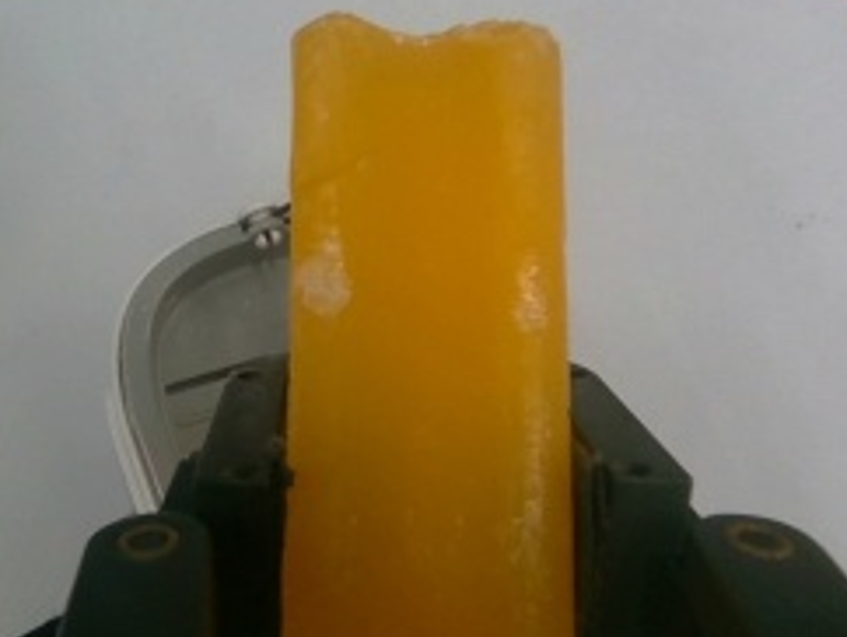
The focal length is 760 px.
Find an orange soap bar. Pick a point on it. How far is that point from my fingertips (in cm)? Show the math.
Where the fingertips would meet: at (401, 418), depth ~ 11.2 cm
Orange soap bar: at (428, 593), depth ~ 7.7 cm
Ahead = object depth - fingertip depth = 7.7 - 11.2 = -3.5 cm
Right of the fingertips ~ 0.0 cm
Down from the fingertips ~ 1.6 cm
Straight-line distance = sqrt(ahead**2 + right**2 + down**2) = sqrt((-3.5)**2 + 0.0**2 + 1.6**2) = 3.8 cm
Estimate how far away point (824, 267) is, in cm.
22.4
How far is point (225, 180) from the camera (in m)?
0.23
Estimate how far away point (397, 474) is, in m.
0.08
